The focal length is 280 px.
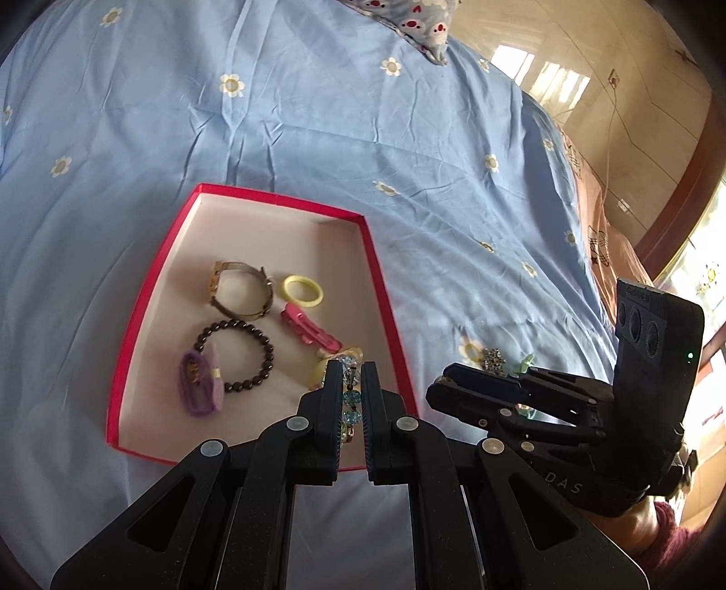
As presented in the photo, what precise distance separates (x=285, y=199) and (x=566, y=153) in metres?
0.927

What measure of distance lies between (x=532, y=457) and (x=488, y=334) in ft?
0.838

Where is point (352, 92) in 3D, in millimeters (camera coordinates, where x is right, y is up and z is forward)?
(5, 393, 432)

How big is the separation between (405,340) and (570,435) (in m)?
0.188

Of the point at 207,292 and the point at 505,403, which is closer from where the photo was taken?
the point at 505,403

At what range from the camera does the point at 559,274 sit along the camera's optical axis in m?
0.578

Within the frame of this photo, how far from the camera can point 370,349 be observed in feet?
0.821

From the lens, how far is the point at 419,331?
28.5 cm

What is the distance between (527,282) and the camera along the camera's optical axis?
41.7 cm

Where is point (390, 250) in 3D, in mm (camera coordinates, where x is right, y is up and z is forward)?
(53, 63, 361)

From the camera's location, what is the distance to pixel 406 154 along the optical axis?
501 mm

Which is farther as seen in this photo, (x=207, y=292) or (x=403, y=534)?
(x=207, y=292)

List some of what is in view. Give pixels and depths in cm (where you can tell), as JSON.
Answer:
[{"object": "red-rimmed tray", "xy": [379, 282], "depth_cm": 28.3}, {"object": "wooden floor", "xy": [590, 91]}, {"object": "flowered pillow", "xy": [408, 27]}]

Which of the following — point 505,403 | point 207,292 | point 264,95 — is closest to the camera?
point 505,403

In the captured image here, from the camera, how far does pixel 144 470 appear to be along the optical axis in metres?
0.118

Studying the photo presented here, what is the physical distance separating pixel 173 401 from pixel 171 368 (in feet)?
0.086

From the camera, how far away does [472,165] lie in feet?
1.835

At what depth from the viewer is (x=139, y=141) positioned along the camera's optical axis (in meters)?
0.297
